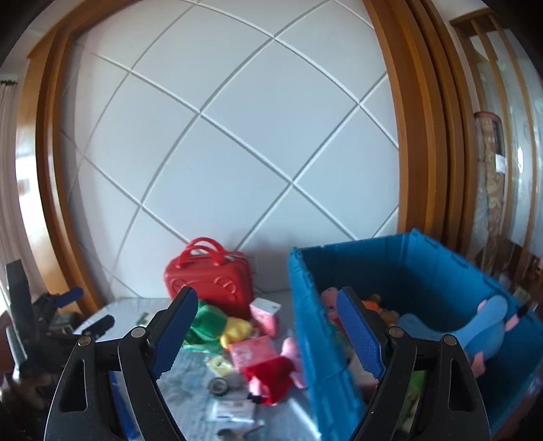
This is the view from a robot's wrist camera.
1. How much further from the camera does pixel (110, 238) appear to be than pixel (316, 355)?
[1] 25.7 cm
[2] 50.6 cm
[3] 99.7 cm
[2] 50.6 cm
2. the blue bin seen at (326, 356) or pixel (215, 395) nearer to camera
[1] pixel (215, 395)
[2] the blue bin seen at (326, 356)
[2] the blue bin seen at (326, 356)
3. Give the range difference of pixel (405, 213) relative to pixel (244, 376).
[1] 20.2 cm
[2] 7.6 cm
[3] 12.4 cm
[1] 20.2 cm
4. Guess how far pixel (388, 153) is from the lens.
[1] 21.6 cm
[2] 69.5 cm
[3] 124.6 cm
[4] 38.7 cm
[2] 69.5 cm
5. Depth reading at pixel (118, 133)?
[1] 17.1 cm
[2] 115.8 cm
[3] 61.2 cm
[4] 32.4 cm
[3] 61.2 cm
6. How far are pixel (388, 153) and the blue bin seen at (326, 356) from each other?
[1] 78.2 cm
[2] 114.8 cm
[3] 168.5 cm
[1] 78.2 cm
